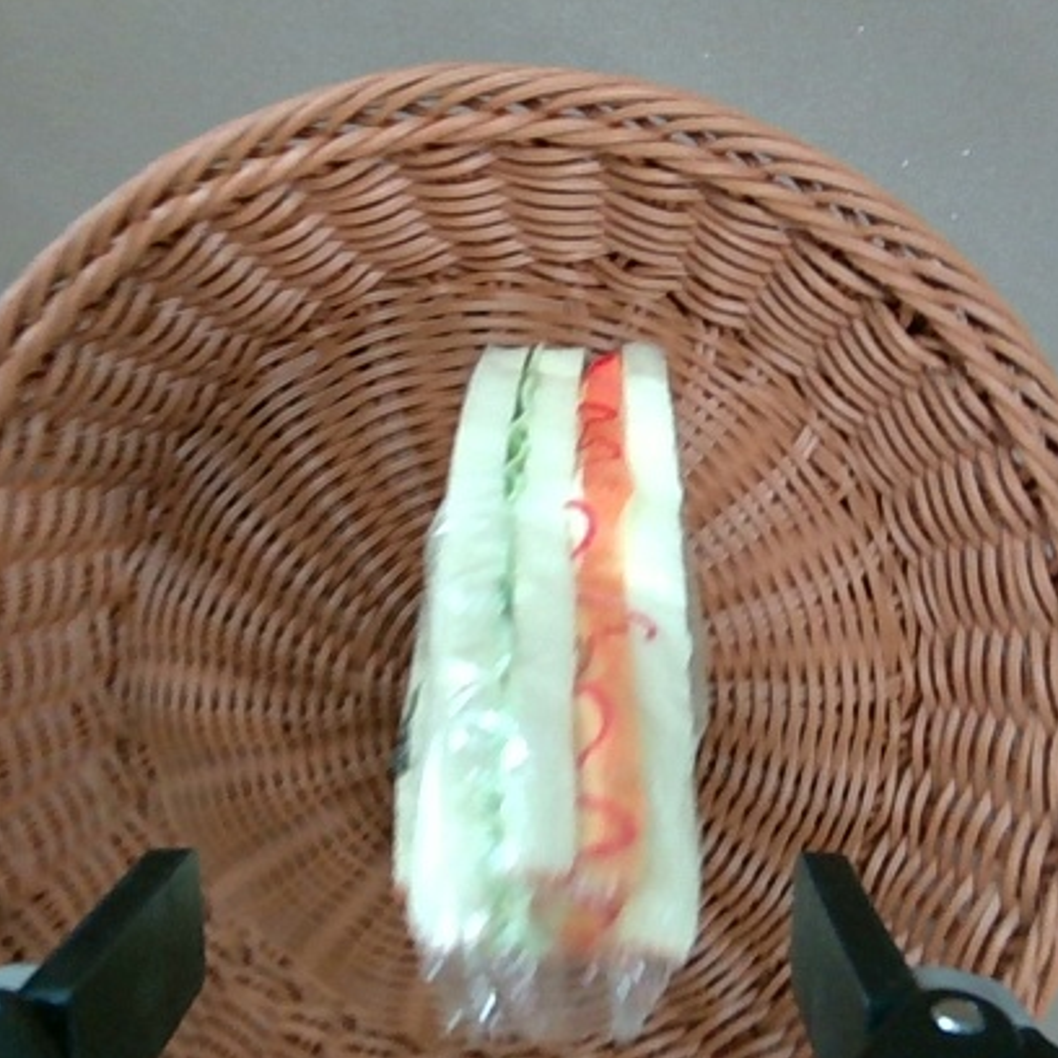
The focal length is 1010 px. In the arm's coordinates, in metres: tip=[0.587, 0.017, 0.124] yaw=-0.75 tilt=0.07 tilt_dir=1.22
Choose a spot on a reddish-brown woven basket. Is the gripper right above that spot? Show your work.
Reddish-brown woven basket: at (177, 468)
Spot straight below the gripper: (505, 866)
Error right in the picture ≈ -0.098 m
Error up in the picture ≈ 0.064 m
Picture right, in the arm's axes = (cos(yaw), sin(yaw)) = (cos(-0.75), sin(-0.75)) = (0.732, -0.682)
Picture up, in the arm's axes = (-sin(yaw), cos(yaw)) = (0.682, 0.732)
Move = error right × picture right + error up × picture up = -0.098 × (0.732, -0.682) + 0.064 × (0.682, 0.732) = (-0.028, 0.114) m
Target = tip + move = (0.587, 0.017) + (-0.028, 0.114) = (0.559, 0.131) m
Distance to move = √((-0.028)² + 0.114²) = 0.117 m
Lined up (within 0.02 m)? 0.117 ≥ 0.02, so no
